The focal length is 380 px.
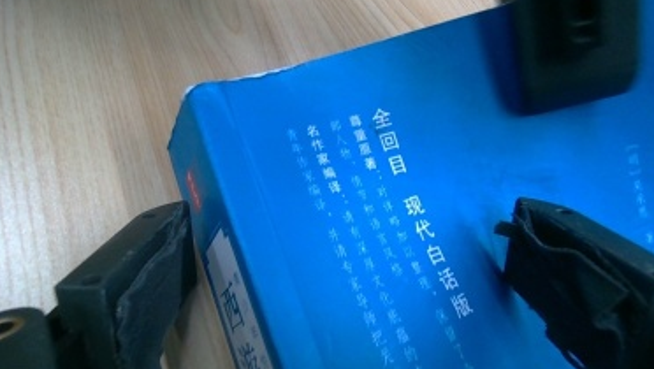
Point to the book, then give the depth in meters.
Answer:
[366,181], 0.092 meters

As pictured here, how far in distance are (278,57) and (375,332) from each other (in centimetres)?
11.8

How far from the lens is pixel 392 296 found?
8.5 centimetres

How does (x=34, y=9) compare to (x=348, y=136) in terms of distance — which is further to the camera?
(x=34, y=9)

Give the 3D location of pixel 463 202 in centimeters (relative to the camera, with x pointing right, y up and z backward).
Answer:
(3.4, -0.5, -9.7)

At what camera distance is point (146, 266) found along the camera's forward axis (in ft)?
0.212

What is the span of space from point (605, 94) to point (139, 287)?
11.5 centimetres

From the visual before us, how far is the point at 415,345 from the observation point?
8.3 cm

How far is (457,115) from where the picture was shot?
10.2 cm

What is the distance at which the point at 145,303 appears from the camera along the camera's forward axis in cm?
6.2

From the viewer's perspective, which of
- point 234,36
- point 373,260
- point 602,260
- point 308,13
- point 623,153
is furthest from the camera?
point 308,13

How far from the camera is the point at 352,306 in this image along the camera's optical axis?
3.19 inches

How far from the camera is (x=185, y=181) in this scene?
9.1 cm

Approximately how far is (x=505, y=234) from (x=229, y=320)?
6.4cm

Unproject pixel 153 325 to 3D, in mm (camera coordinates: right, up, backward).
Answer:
(-31, -25, -66)

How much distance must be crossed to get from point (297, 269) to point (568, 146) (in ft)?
0.275

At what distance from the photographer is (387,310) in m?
0.084

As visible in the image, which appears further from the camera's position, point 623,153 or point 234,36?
point 234,36
